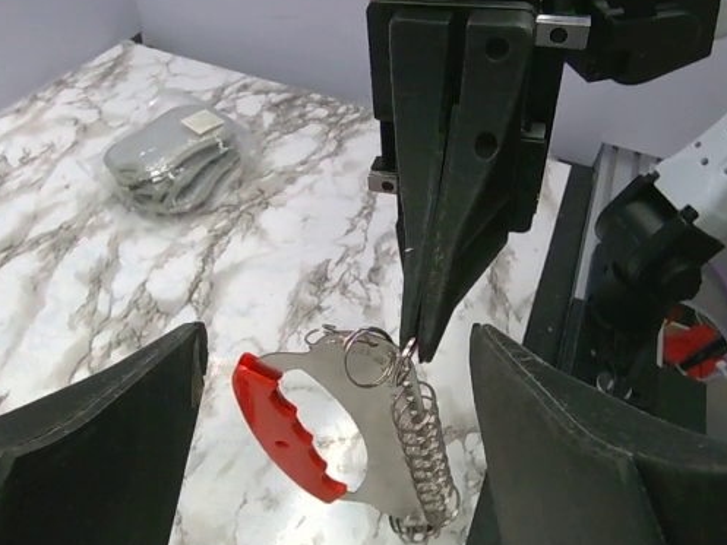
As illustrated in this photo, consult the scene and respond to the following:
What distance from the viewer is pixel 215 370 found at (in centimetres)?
49.2

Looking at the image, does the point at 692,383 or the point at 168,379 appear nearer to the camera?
the point at 168,379

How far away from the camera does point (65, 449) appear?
0.259 ft

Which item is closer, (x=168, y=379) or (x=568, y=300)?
(x=168, y=379)

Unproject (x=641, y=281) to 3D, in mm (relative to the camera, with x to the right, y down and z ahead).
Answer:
(226, 7, 465)

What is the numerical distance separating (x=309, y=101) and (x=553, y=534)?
77.7cm

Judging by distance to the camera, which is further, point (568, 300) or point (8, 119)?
point (8, 119)

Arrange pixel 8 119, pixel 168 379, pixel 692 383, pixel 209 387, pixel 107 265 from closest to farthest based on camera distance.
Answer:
pixel 168 379
pixel 209 387
pixel 692 383
pixel 107 265
pixel 8 119

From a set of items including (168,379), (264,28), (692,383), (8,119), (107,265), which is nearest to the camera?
(168,379)

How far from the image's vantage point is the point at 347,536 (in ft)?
1.329

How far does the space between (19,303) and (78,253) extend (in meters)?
0.075

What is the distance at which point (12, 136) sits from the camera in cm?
70.0

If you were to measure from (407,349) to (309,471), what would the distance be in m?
0.133

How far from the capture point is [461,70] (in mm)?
204

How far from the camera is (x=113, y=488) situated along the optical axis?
94 millimetres

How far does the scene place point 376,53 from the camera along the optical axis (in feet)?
0.713

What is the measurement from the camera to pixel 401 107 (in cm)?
21.0

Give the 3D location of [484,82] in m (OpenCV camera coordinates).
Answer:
(0.042, -0.066, 0.197)

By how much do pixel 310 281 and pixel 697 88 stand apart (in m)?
0.516

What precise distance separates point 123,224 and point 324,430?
12.65 inches

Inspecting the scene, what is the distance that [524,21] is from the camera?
18.8cm

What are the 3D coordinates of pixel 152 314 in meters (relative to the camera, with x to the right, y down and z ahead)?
(-0.195, 0.039, 0.528)

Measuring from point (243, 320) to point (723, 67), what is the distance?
607mm
